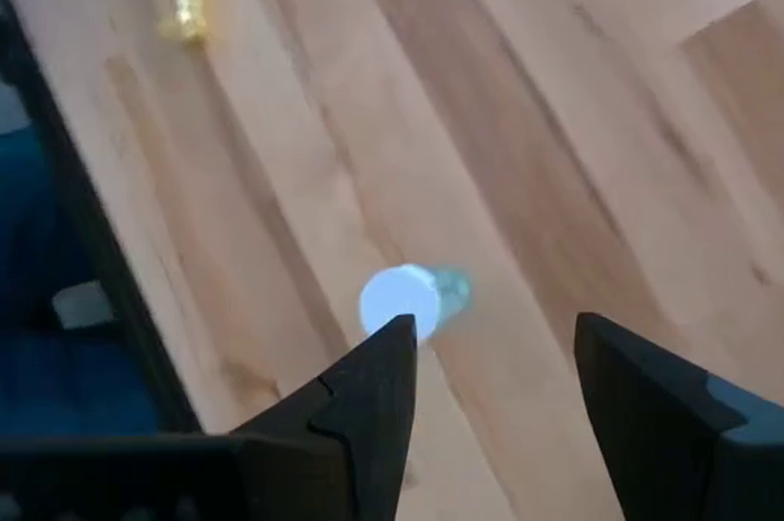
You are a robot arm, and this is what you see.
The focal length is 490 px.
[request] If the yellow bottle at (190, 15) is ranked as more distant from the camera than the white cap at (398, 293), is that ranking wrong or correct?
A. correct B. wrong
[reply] A
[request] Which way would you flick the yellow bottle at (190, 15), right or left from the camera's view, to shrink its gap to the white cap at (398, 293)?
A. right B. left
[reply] A
